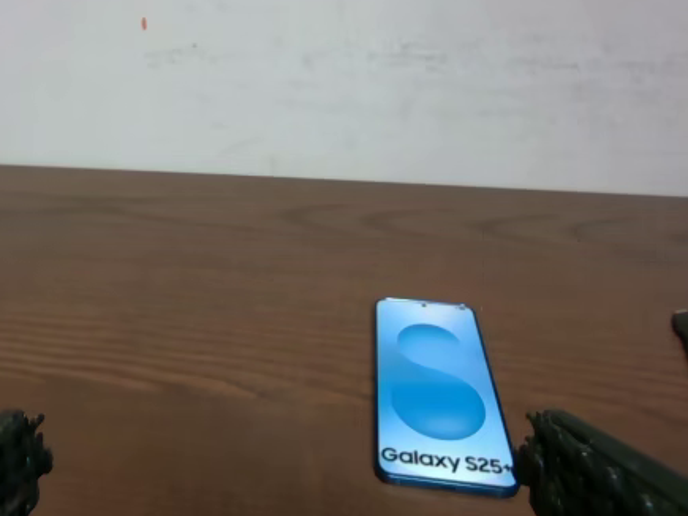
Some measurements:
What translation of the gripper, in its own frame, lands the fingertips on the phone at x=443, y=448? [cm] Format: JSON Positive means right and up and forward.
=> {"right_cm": 9.1, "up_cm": -14.3, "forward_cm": 13.4}
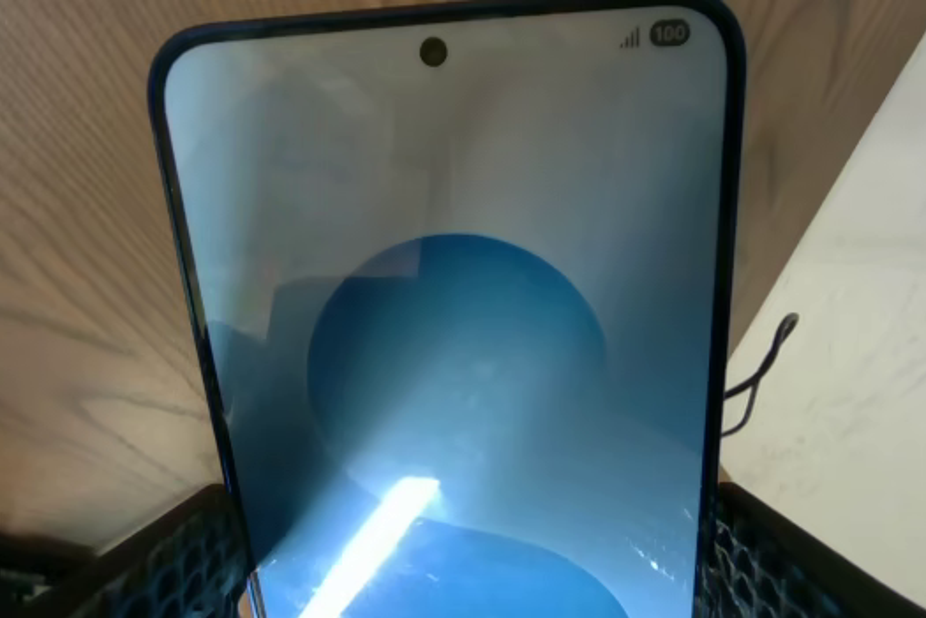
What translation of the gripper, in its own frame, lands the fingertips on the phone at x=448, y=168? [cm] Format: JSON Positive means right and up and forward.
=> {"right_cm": 0.0, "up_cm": 5.7, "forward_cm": 0.3}
